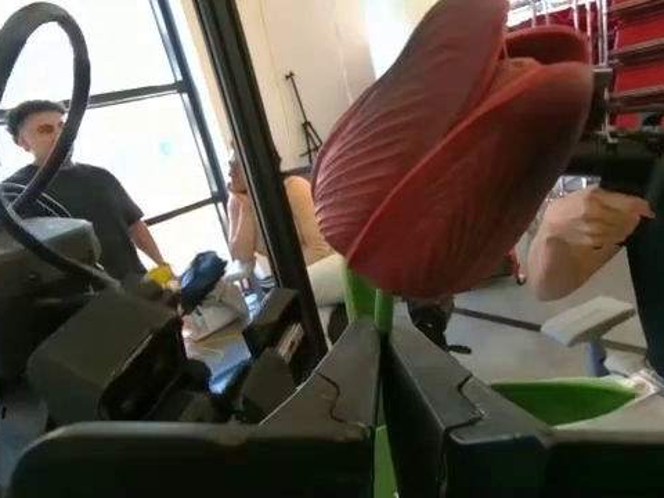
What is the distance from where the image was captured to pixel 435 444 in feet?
0.205

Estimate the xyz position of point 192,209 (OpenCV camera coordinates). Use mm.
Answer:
(-1020, -289, 3312)

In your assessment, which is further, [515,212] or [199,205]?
[199,205]

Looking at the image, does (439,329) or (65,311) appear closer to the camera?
(65,311)

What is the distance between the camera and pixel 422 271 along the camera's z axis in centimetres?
9.0

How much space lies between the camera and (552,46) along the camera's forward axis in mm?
89

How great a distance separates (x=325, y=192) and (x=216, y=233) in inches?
135.74

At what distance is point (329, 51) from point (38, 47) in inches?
74.78

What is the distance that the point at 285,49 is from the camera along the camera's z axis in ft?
10.574

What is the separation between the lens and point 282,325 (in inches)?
10.04

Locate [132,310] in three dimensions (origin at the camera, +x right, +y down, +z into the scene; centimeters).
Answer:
(-8.5, 2.6, 19.2)

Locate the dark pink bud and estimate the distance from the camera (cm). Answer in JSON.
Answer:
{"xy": [448, 152], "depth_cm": 8.1}

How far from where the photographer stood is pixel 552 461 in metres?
0.035

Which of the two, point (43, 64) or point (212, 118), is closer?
point (43, 64)

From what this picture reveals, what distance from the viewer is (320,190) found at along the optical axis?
9.6cm

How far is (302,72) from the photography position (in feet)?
10.908

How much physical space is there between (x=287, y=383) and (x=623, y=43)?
3.531 meters

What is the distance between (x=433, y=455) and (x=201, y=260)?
9.989ft
